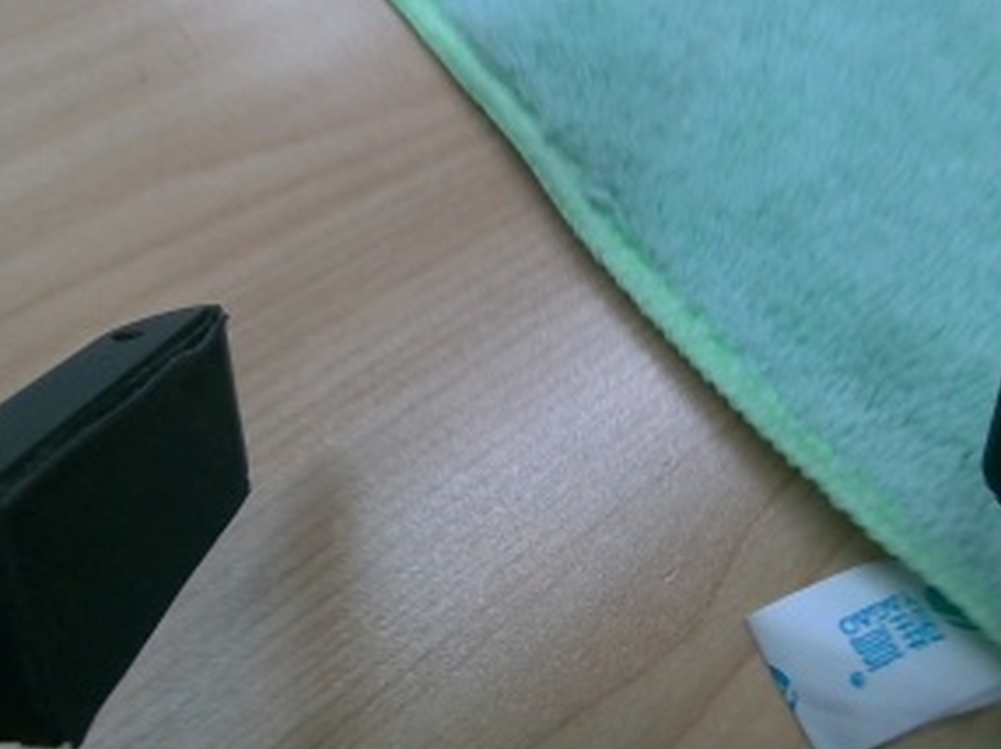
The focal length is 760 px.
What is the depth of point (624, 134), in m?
0.14
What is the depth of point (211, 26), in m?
0.15
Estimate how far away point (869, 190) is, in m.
0.14
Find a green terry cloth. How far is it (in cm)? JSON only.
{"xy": [873, 131], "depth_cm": 14.3}
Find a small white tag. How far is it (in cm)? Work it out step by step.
Location: (883, 663)
Edges: (786, 690), (965, 618)
Size in the image = √((965 - 786)² + (690 - 618)²) = 193 px
Actual size ≈ 2.7 cm
Depth = focal length × actual size / size in the image = 760 × 2.7 / 193 = 10.6 cm
